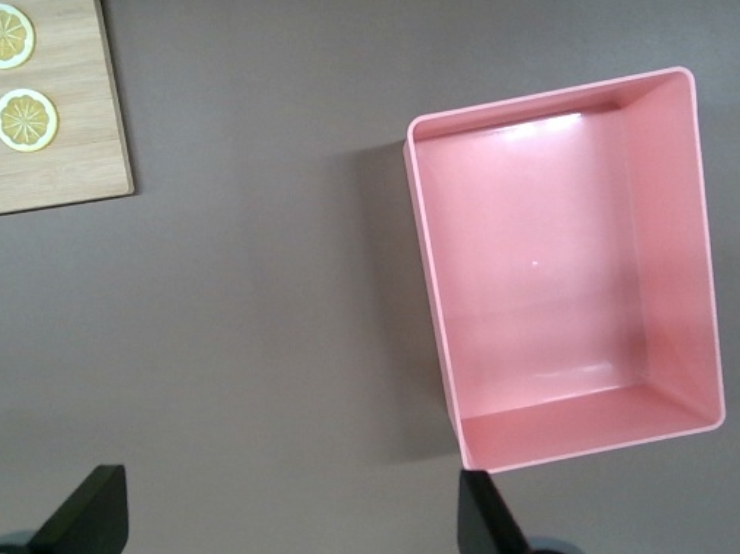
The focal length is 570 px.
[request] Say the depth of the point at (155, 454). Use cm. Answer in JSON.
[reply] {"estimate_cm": 59.0}
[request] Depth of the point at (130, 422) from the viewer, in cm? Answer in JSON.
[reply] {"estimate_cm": 58.3}
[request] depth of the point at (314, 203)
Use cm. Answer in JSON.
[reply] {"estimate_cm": 56.6}
